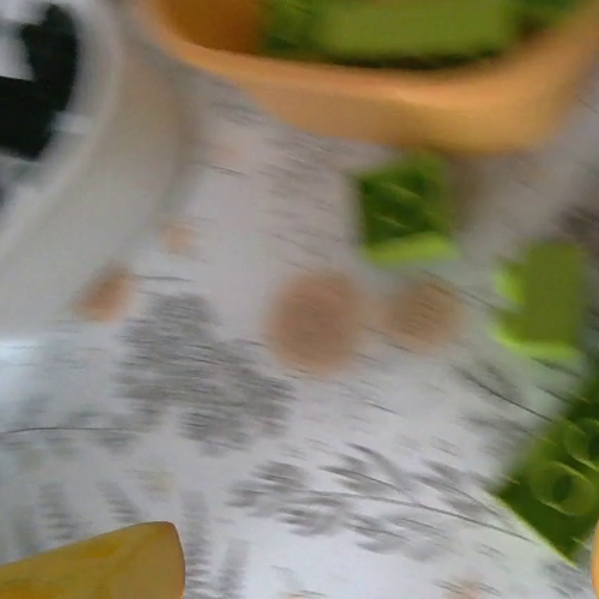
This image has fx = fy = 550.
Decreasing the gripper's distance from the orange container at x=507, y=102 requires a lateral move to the right.
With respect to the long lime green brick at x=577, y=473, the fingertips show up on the left side of the frame.
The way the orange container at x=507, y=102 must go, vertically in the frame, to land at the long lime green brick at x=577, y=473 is down.
